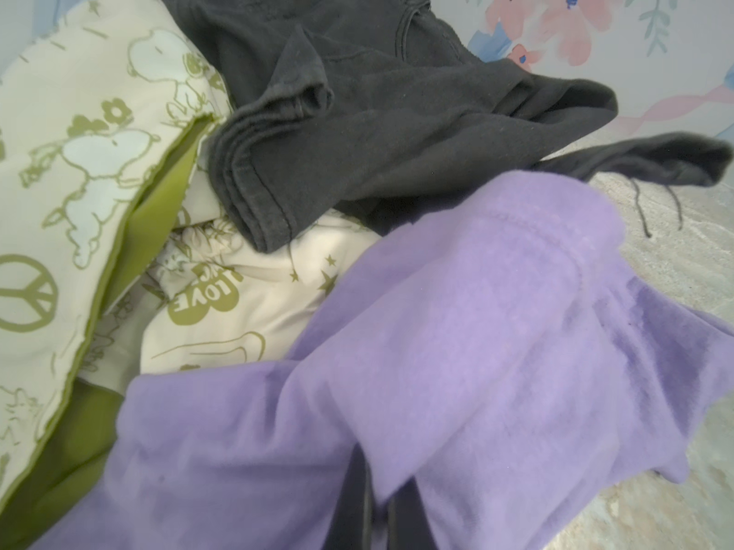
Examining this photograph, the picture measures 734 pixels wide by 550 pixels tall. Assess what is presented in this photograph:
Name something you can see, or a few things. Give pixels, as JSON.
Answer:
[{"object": "cloth", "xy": [468, 333]}]

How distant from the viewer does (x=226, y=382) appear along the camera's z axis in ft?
0.399

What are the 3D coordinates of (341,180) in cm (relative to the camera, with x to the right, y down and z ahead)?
(-1.4, -5.0, 17.8)

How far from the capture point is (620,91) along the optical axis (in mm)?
367

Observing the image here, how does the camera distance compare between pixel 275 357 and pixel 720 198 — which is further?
pixel 720 198

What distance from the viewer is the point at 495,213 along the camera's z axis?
3.56 inches

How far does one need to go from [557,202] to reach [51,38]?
0.235m

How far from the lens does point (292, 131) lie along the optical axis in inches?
6.82

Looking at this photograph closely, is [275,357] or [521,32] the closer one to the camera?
[275,357]

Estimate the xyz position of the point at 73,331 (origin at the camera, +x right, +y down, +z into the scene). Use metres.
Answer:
(-0.123, 0.022, 0.133)

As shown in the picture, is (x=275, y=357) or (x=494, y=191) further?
(x=275, y=357)

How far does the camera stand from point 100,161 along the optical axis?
0.432ft

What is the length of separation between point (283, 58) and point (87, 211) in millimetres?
120

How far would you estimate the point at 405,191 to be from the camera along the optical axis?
0.198m

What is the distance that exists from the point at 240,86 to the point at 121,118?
7.1 cm

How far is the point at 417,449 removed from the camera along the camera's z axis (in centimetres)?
7.8

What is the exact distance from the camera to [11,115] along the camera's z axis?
15.3 centimetres

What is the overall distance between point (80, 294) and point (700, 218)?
0.472 metres
